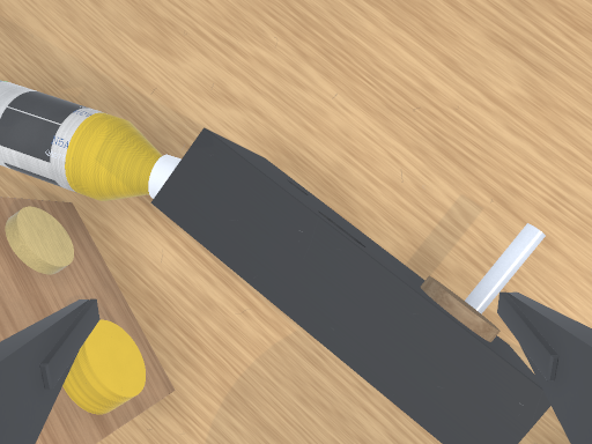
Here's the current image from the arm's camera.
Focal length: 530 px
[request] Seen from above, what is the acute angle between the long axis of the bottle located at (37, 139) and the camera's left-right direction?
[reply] 19 degrees.
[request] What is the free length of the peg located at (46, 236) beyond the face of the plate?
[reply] 1cm.
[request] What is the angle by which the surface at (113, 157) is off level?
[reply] 27 degrees.
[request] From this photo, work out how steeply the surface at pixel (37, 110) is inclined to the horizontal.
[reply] 35 degrees.
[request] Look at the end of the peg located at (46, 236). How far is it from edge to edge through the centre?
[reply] 4cm.
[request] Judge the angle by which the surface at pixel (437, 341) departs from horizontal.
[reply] 0 degrees.
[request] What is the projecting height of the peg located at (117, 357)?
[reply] 2cm.
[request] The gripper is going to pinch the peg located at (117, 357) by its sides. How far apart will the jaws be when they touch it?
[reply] 5cm.
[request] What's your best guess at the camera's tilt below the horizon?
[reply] 78 degrees.
